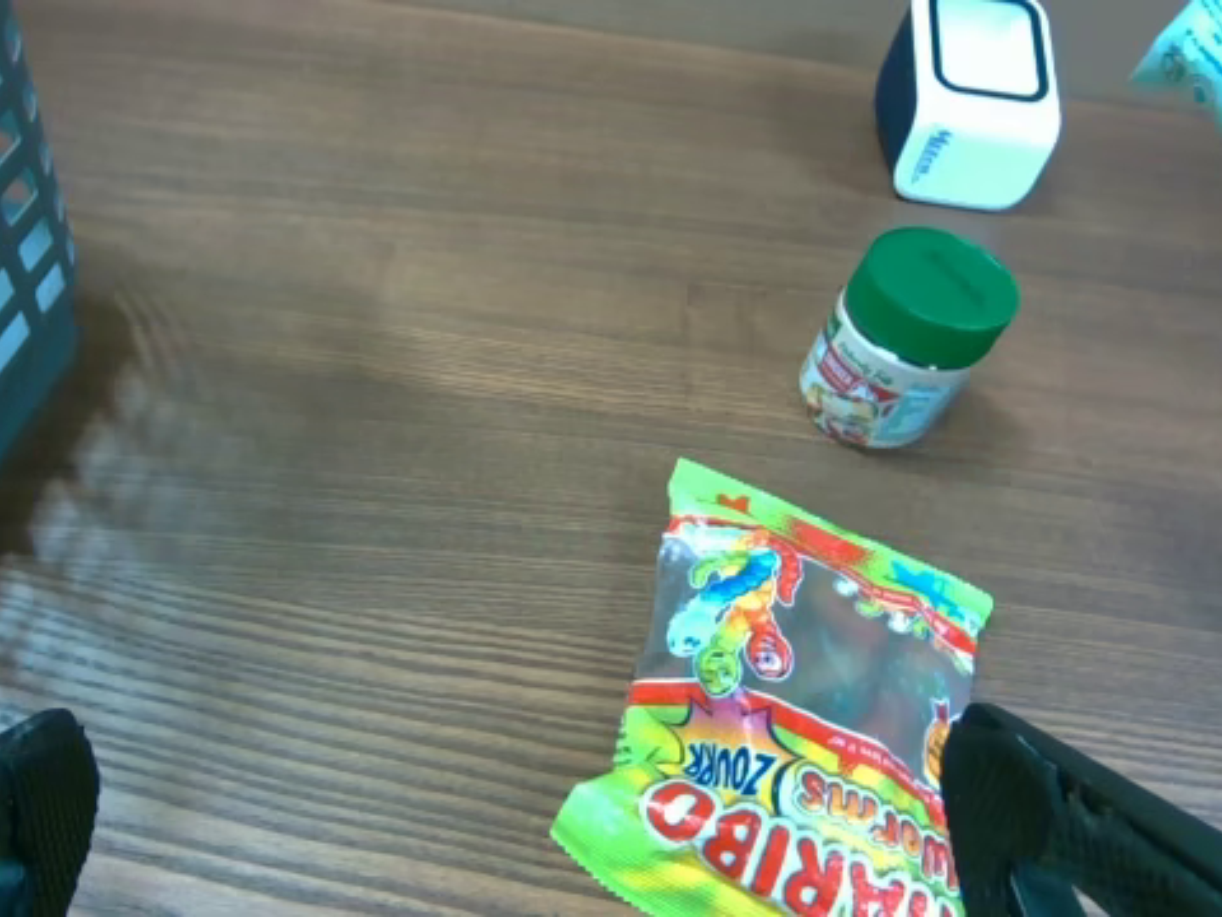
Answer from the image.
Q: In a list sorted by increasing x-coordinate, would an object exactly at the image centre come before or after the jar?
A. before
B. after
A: A
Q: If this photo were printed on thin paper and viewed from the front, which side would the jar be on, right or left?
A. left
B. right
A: B
